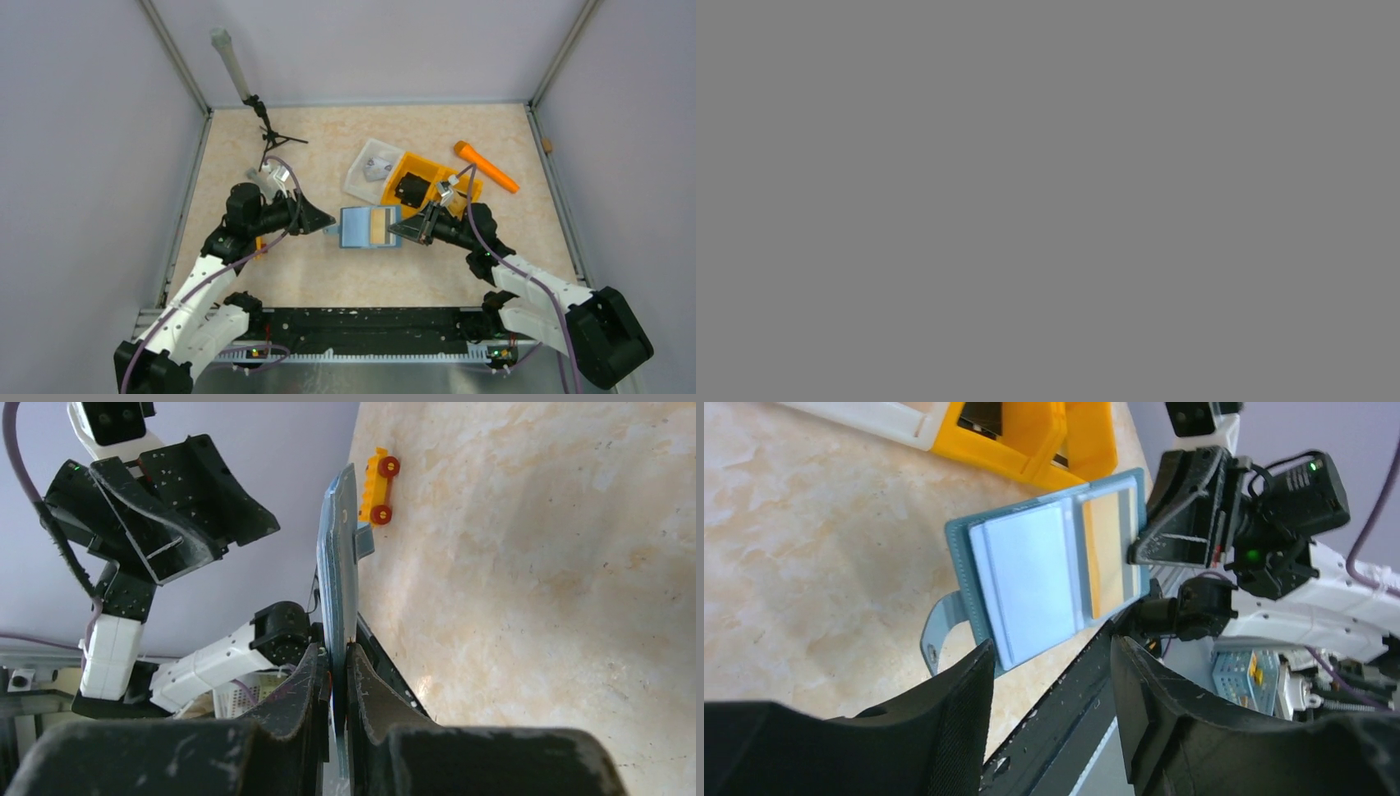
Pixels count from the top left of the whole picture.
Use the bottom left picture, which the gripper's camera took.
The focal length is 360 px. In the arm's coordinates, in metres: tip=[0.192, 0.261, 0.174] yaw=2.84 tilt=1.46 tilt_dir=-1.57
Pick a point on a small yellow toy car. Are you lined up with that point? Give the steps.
Small yellow toy car: at (379, 474)
Going straight down, the gripper lands at: (605, 675)
Offset right in the image ≈ -0.206 m
Offset up in the image ≈ 0.306 m
Image right, in the arm's axes = (cos(yaw), sin(yaw)) = (cos(2.84), sin(2.84)) = (-0.955, 0.297)
Image up, in the arm's axes = (-sin(yaw), cos(yaw)) = (-0.297, -0.955)
Move = offset right * image right + offset up * image up = -0.206 * (-0.955, 0.297) + 0.306 * (-0.297, -0.955) = (0.106, -0.353) m
Target = tip + move = (0.192, 0.261) + (0.106, -0.353) = (0.298, -0.092) m
Distance to move = sqrt(0.106^2 + (-0.353)^2) = 0.369 m
Lined up (within 0.02 m)? 0.369 >= 0.02, so no
